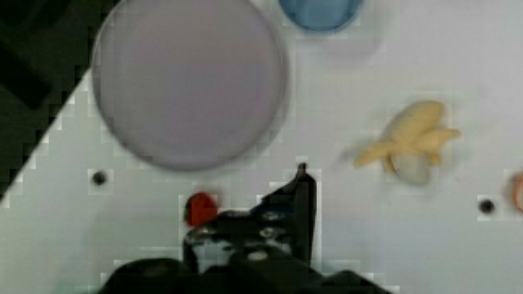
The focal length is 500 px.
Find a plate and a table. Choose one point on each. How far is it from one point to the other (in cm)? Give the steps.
Plate: at (185, 72), depth ≈ 60.3 cm
Table: at (471, 72), depth ≈ 64.7 cm
Offset in the image plane ≈ 35.5 cm
Depth offset = 64.7 − 60.3 = 4.4 cm
Straight-line distance = √(offset in the image plane² + depth offset²) = √(35.5² + 4.4²) = 35.8 cm
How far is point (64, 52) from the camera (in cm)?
129.3
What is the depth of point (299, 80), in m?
0.624
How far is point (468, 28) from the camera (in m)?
0.643
